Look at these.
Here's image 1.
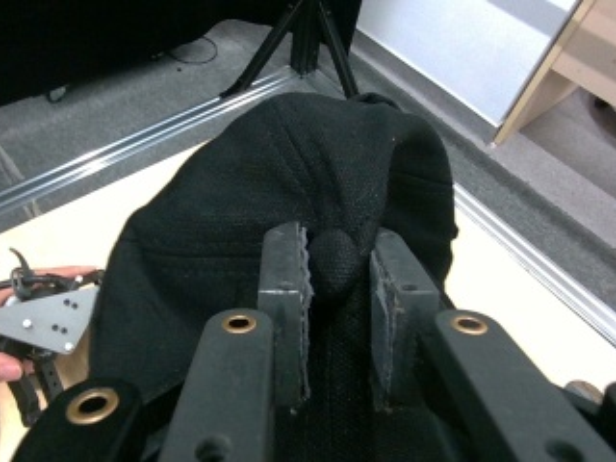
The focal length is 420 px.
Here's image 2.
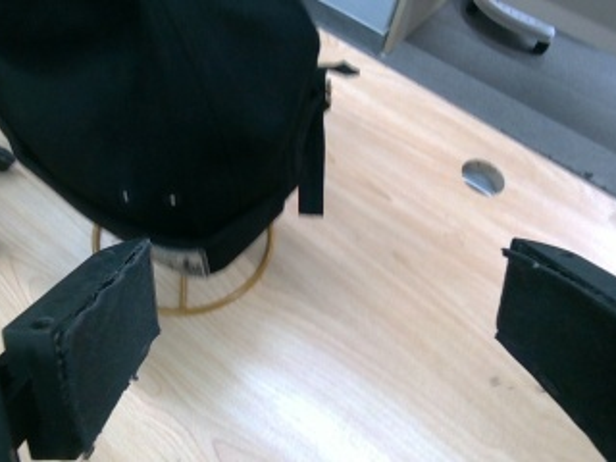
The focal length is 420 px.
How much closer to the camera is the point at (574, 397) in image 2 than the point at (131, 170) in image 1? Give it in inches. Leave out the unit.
50.2
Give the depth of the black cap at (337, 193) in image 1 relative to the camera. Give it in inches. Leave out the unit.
4.3
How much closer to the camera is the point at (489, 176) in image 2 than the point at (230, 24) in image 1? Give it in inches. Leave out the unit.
56.5
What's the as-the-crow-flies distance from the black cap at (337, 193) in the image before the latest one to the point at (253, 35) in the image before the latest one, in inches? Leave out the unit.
78.3
